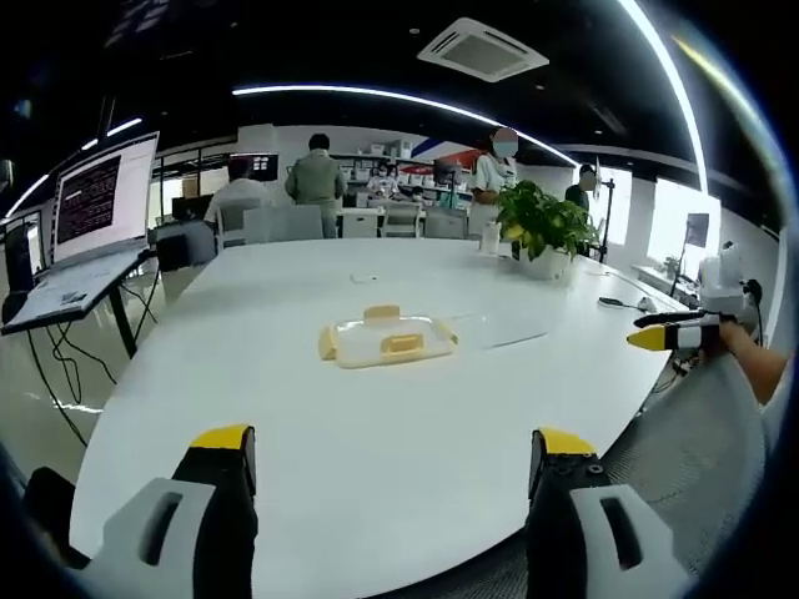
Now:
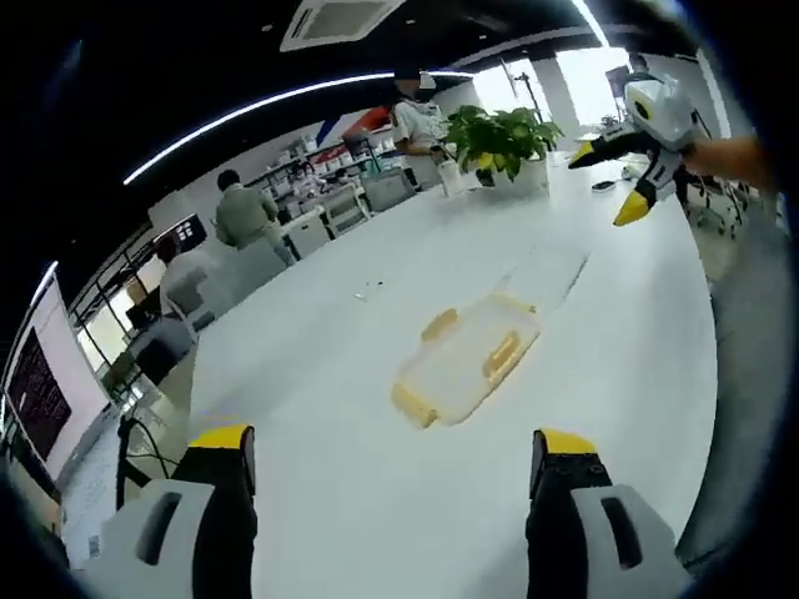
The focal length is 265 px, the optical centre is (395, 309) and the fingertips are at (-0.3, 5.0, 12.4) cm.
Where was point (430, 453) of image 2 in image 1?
[314, 376]
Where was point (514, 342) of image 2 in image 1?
[417, 341]
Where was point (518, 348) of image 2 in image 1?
[421, 349]
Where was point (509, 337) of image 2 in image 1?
[414, 336]
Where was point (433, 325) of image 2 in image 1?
[375, 309]
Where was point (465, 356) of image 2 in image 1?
[377, 331]
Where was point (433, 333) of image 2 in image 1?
[372, 315]
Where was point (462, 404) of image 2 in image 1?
[356, 359]
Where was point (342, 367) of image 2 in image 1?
[307, 309]
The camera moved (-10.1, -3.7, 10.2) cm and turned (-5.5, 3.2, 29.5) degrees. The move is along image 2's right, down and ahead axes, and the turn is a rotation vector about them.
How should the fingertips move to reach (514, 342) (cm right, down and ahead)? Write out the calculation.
Same point in image 1: (417, 341)
Lens distortion: too large to triangulate
Depth by eye ~ 25.5 cm
Right of the camera ~ 12.5 cm
Down from the camera ~ 3.5 cm
Offset = (right, down, depth) - fingertips = (12.5, 3.5, 25.5) - (-0.3, 5.0, 12.4) = (12.8, -1.5, 13.1) cm
Would closing now pinch that exact spot? no
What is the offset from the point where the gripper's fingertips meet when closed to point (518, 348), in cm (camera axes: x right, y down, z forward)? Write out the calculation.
Same point in image 1: (421, 349)
Lens distortion: too large to triangulate
Depth by eye ~ 26.3 cm
Right of the camera ~ 13.4 cm
Down from the camera ~ 4.3 cm
Offset = (right, down, depth) - fingertips = (13.4, 4.3, 26.3) - (-0.3, 5.0, 12.4) = (13.7, -0.7, 13.9) cm
Would closing now pinch that exact spot? no
